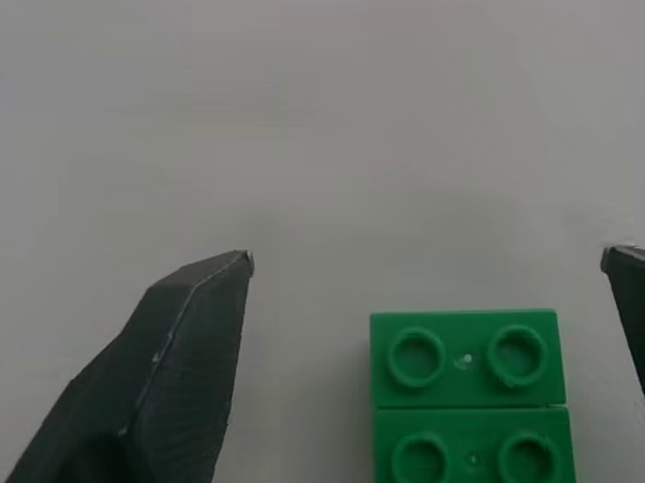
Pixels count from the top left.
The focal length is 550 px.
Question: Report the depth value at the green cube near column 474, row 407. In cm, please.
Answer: 9.4 cm

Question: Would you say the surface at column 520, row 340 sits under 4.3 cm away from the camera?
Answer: no

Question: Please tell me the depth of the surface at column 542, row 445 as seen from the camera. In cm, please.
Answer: 8.7 cm

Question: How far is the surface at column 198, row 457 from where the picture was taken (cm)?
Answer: 7.3 cm

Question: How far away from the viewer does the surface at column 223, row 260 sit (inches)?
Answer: 3.6 in

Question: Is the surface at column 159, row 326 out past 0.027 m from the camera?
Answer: yes

